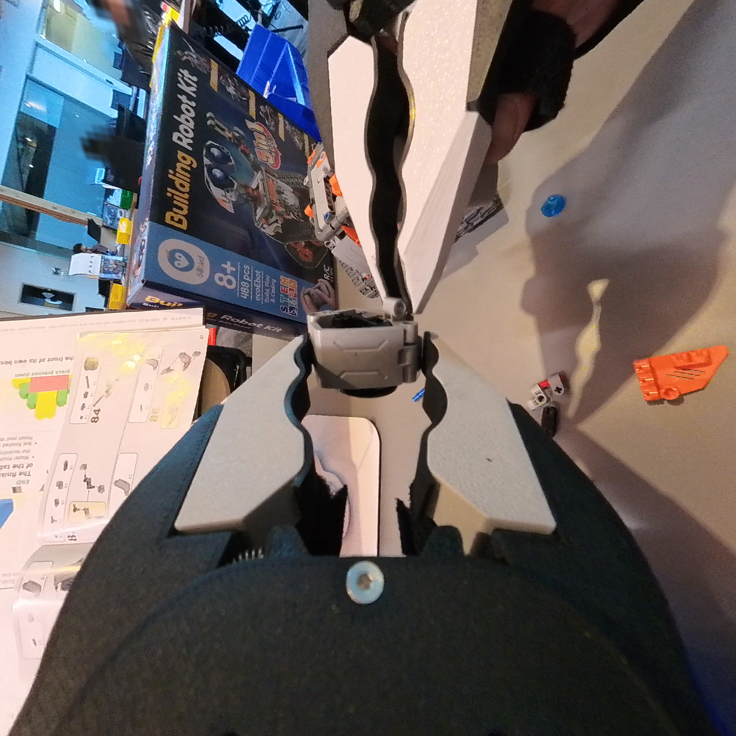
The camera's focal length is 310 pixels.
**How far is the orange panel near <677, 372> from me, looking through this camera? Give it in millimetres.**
180

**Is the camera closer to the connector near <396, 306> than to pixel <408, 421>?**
yep

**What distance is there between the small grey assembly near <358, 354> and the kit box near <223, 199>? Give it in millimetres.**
322

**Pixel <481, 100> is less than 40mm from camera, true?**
nope

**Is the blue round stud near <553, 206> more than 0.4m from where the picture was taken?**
nope

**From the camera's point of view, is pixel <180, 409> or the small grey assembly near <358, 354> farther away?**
pixel <180, 409>

